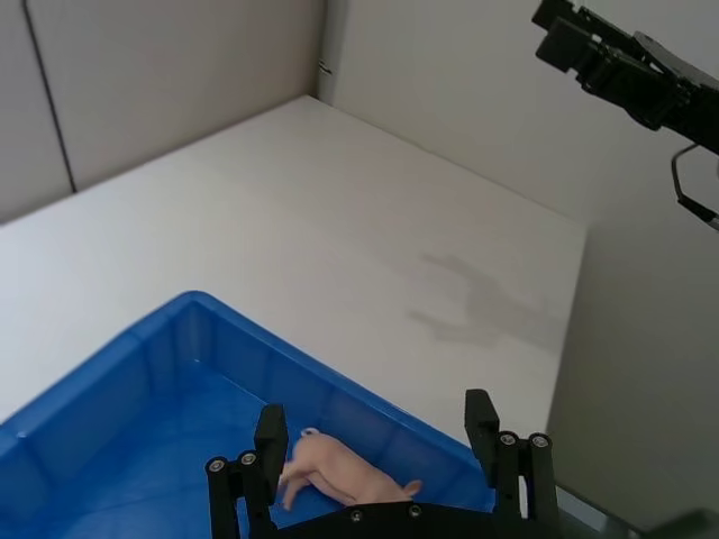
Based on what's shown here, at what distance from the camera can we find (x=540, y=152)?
2.018ft

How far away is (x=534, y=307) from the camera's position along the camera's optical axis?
0.473 metres

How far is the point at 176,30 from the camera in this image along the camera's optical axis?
469 mm

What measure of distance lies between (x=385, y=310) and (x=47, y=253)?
0.303 m

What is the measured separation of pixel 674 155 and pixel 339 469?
0.520 meters

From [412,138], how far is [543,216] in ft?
0.765

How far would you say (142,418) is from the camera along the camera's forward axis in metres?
0.291

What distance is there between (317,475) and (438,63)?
0.563 metres

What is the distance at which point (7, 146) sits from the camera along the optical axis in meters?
0.374

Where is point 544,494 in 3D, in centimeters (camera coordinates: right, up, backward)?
(5.8, -7.3, -13.8)

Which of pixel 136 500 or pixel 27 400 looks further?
pixel 27 400

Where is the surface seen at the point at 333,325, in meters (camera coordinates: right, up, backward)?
(-0.025, -0.055, -0.396)

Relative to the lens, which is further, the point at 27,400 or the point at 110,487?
the point at 27,400

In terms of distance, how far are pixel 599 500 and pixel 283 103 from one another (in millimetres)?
961

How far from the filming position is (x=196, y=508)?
10.27 inches

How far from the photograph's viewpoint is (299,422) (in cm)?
31.0

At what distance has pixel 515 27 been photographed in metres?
0.555

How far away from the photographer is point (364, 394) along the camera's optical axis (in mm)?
270

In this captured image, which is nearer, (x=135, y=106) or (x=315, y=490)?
(x=315, y=490)

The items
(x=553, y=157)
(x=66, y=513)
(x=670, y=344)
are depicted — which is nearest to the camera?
(x=66, y=513)

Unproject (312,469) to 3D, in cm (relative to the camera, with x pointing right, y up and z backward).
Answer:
(-2.9, -12.5, -26.6)

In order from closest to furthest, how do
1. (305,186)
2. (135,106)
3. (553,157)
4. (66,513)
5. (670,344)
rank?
(66,513) → (135,106) → (305,186) → (553,157) → (670,344)

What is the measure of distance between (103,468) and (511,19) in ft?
2.043
